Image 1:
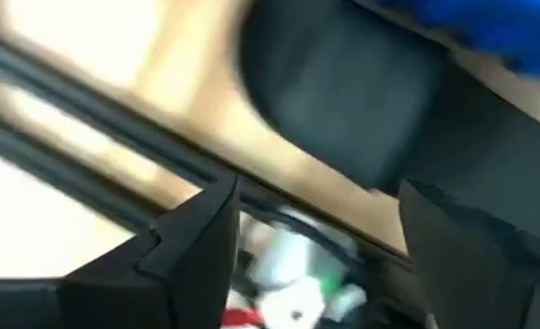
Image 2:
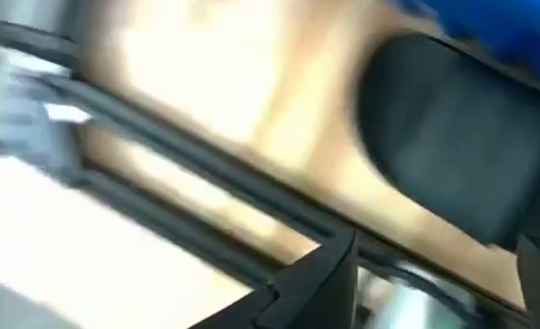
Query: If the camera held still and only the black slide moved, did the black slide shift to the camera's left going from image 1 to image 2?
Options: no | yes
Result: no
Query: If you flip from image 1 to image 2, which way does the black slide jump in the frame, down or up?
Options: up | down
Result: down
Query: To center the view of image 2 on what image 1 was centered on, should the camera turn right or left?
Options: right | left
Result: right
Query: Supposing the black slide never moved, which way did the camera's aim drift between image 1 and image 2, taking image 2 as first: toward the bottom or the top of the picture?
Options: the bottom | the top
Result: the bottom
